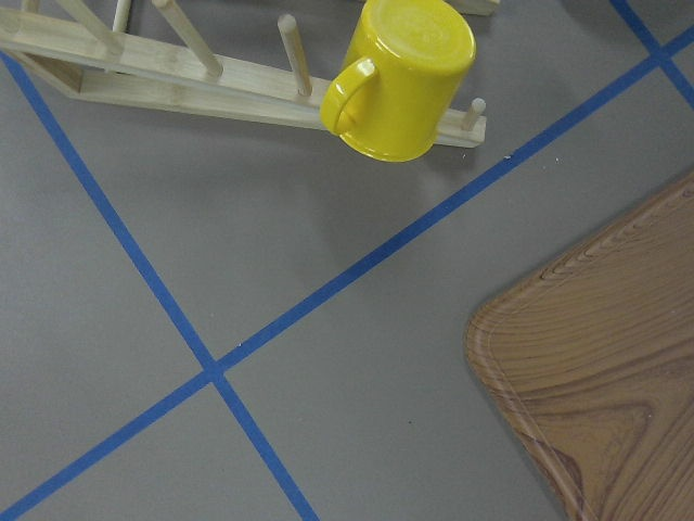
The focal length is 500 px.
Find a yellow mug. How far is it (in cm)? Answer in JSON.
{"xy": [410, 53], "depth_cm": 25.8}
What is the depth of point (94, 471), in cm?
36.3
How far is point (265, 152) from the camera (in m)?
0.373
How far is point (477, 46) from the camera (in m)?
0.374
